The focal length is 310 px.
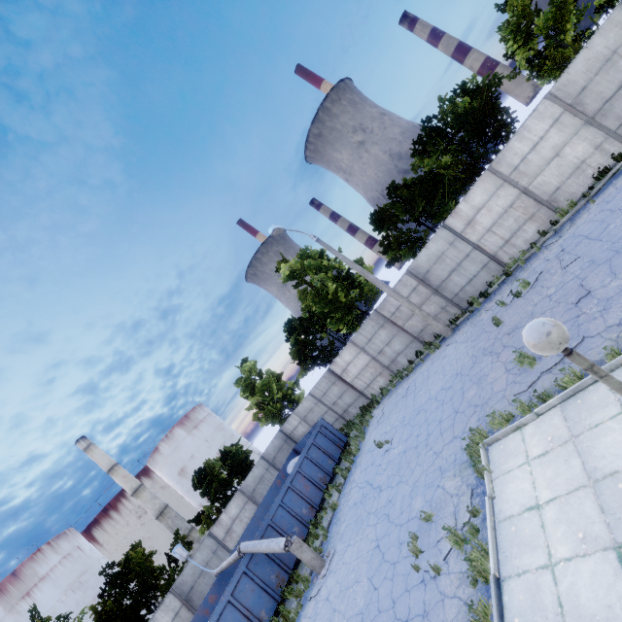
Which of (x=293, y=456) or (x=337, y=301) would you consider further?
(x=293, y=456)

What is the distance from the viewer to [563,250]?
36.7 ft

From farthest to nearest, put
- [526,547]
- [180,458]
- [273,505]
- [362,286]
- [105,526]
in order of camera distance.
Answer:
[105,526], [180,458], [362,286], [273,505], [526,547]

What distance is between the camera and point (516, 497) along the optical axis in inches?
242

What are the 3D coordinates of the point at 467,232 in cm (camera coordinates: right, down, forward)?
(750, -374, 1486)

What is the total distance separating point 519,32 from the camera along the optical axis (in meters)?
15.0

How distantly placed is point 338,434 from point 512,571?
14.7m

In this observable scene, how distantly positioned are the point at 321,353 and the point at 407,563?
58.8 ft

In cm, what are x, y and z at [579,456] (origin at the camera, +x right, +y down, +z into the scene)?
(479, 259, 554)

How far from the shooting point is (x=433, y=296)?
653 inches

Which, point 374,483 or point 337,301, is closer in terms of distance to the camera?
point 374,483

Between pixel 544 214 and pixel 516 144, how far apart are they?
10.5 ft

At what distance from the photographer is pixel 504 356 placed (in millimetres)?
9969

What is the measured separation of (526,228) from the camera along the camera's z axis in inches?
546

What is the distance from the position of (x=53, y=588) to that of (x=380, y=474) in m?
44.1

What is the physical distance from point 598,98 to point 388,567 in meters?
17.1

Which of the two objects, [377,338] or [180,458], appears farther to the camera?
[180,458]

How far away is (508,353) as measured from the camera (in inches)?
389

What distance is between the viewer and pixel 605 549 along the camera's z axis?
14.2 feet

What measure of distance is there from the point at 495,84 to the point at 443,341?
545 inches

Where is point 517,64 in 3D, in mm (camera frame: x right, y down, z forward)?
(10615, -12663, 15984)

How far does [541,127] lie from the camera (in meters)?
12.4

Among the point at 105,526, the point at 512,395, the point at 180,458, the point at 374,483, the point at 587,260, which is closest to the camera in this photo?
the point at 512,395
